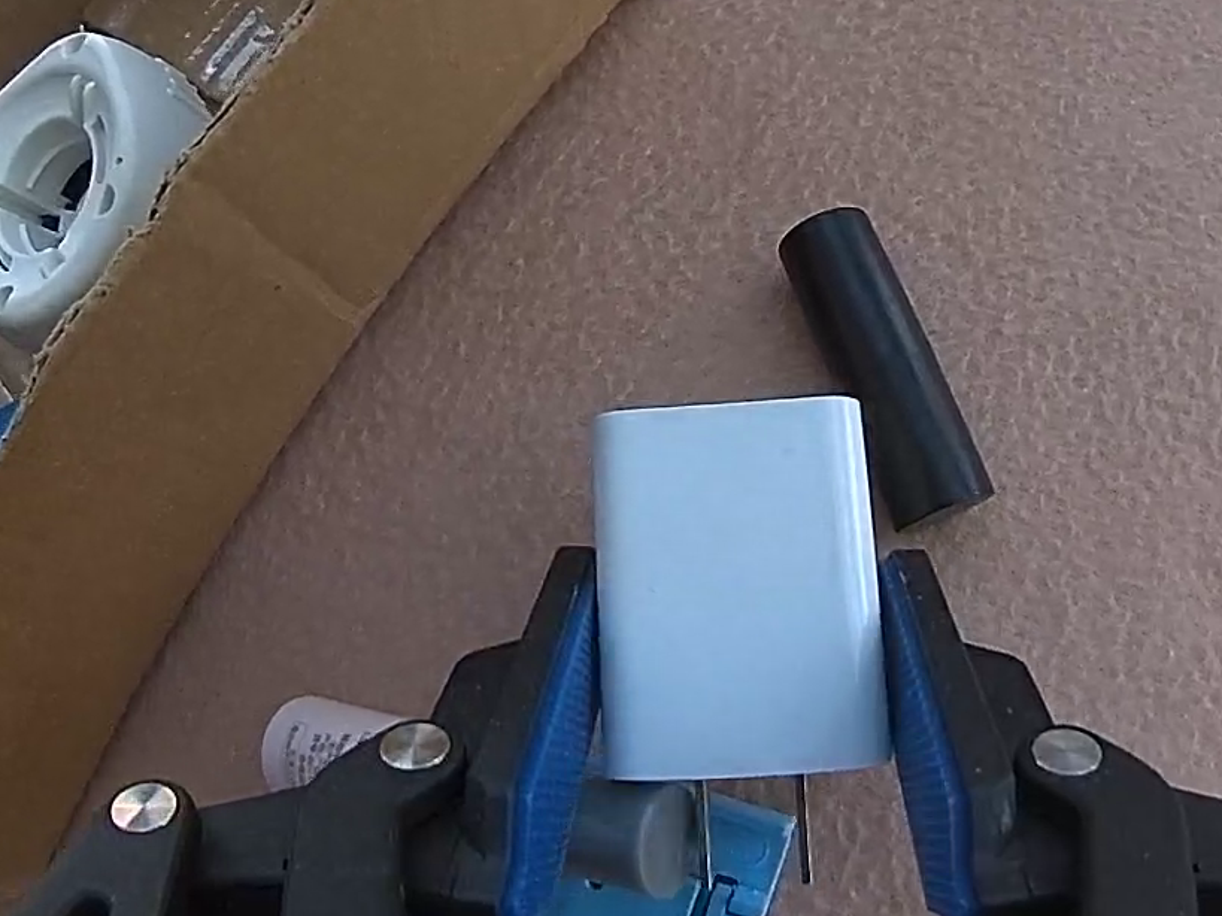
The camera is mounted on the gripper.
Direction in the image for moving the white power adapter at column 730, row 515 to the black cylinder at column 863, row 320? Answer up or down. -> up
In the robot's view, is the white power adapter at column 730, row 515 wider than 6 centimetres? -> no
Would the black cylinder at column 863, row 320 need to be nudged right or left to be horizontally centred in the image? -> left
Would a 3.4 centimetres gap between the fingers be too small for the black cylinder at column 863, row 320? -> no
